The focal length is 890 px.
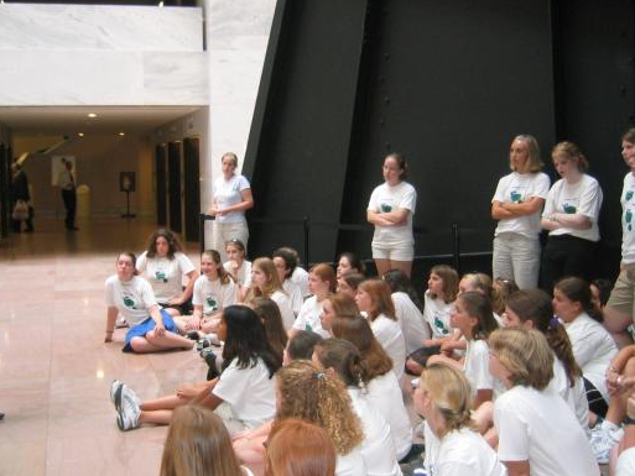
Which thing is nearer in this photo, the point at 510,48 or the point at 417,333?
the point at 417,333

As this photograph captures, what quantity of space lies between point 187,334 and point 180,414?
6.02 meters

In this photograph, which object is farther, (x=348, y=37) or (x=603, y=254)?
(x=348, y=37)

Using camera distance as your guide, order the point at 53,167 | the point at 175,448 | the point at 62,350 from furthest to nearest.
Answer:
1. the point at 53,167
2. the point at 62,350
3. the point at 175,448

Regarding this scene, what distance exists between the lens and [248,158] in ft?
39.4

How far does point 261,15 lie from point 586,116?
980 centimetres

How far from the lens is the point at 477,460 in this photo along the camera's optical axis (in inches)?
134

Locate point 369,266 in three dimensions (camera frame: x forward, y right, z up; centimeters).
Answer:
(1057, 61, -34)

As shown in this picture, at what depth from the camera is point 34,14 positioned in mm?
16362

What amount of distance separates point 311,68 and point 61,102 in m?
6.76

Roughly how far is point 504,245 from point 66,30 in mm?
11325

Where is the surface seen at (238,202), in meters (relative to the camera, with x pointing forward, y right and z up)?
(11.58, -1.03, 0.47)

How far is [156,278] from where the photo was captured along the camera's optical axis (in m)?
10.1

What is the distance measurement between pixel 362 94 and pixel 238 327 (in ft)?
19.1

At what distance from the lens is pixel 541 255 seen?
26.2ft

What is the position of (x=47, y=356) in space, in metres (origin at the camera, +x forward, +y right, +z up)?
(8.48, -2.60, -1.15)

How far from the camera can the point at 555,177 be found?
840cm

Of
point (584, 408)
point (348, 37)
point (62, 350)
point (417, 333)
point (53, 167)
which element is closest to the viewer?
point (584, 408)

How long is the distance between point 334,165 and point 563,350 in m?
6.56

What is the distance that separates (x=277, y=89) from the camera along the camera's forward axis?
1193cm

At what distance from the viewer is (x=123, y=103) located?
16.7 m

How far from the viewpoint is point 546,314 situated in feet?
16.7

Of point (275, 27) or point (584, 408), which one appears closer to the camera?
point (584, 408)
